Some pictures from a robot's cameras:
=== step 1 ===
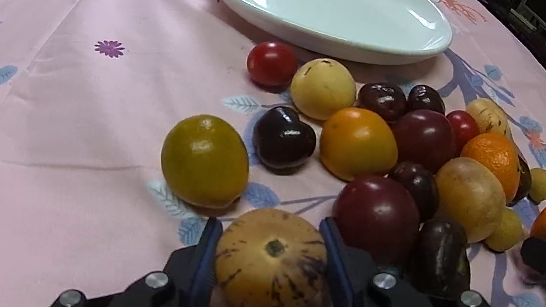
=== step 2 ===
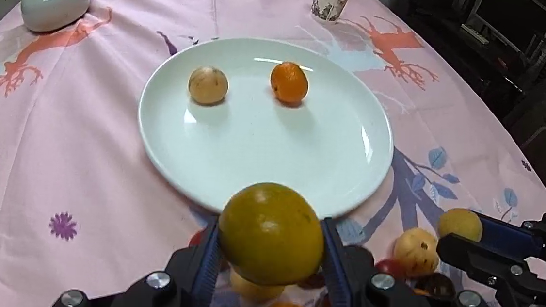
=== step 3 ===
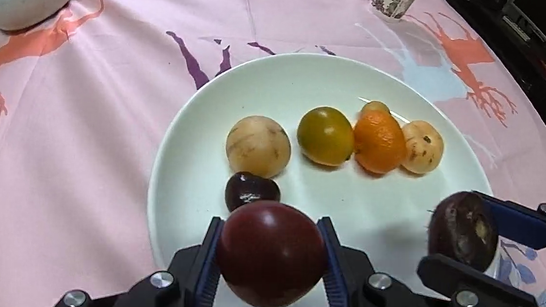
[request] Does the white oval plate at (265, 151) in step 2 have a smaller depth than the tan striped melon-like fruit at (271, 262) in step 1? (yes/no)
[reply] no
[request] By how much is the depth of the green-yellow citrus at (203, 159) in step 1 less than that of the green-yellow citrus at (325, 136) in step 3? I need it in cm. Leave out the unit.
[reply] 7.8
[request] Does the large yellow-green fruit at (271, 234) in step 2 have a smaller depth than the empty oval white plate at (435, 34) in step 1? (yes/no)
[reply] yes
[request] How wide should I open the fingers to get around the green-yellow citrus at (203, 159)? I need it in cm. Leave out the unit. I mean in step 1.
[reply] 3.8
